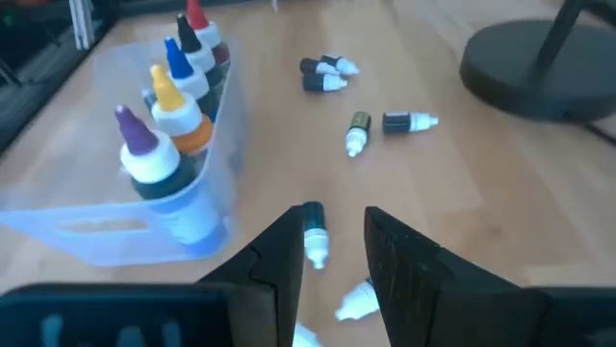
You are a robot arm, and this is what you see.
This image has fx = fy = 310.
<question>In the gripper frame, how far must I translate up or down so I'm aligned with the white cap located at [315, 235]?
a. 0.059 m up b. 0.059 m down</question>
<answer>b.</answer>
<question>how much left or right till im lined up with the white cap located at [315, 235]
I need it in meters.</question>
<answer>0.005 m left</answer>
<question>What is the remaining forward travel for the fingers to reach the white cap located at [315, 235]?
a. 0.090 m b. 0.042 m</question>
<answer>a.</answer>
